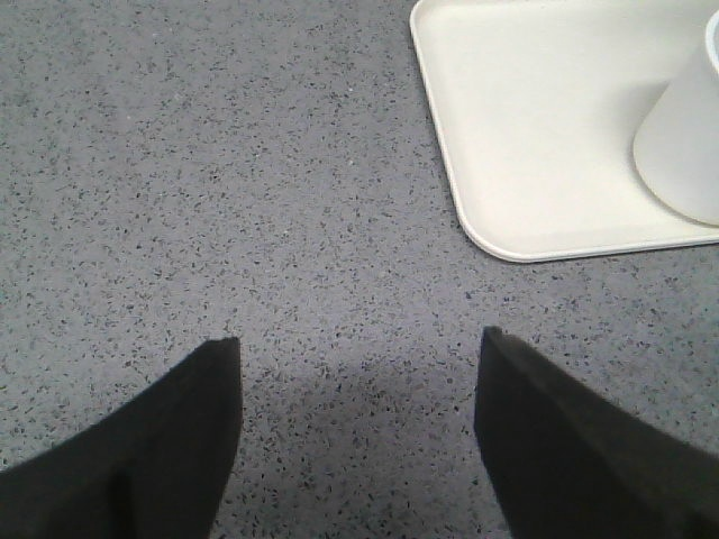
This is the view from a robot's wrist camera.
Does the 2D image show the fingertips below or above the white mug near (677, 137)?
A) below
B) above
A)
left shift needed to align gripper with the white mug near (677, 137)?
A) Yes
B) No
B)
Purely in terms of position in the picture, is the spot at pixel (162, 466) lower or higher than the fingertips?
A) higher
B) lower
B)
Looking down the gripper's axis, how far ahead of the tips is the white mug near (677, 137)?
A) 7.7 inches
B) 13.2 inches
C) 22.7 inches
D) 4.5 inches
A)
